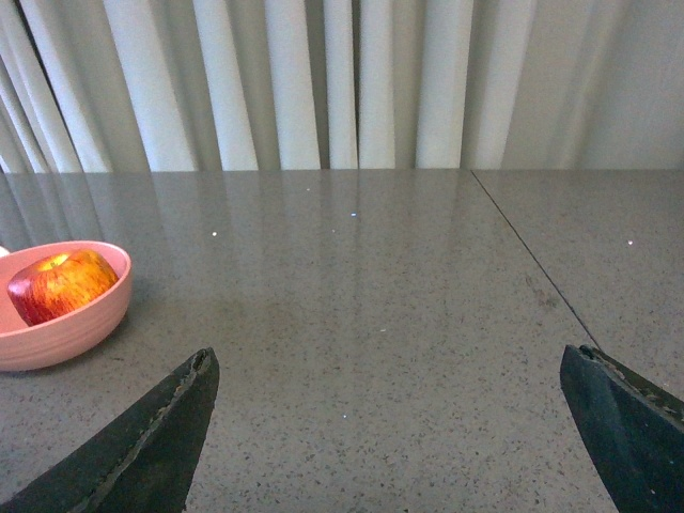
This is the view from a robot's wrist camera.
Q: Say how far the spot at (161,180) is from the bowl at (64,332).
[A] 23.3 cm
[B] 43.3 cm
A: [B]
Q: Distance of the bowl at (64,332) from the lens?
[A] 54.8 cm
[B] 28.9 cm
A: [B]
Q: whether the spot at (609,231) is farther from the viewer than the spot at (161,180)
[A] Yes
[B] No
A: [B]
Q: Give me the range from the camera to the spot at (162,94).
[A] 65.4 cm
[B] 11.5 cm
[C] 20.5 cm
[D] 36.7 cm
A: [A]
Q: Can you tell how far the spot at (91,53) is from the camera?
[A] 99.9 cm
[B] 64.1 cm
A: [B]
